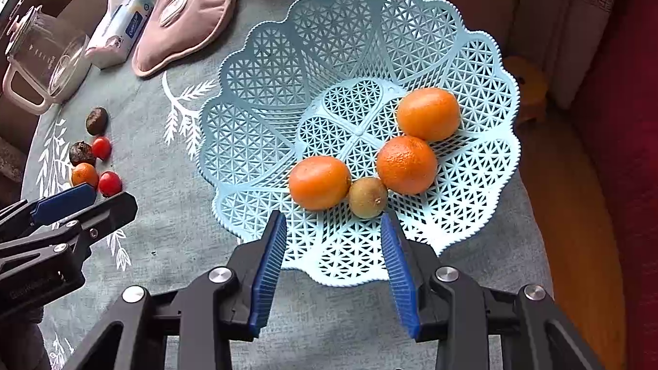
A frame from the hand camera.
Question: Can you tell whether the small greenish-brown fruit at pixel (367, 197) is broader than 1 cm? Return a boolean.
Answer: True

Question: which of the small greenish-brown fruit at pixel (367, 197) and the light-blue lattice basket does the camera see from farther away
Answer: The light-blue lattice basket.

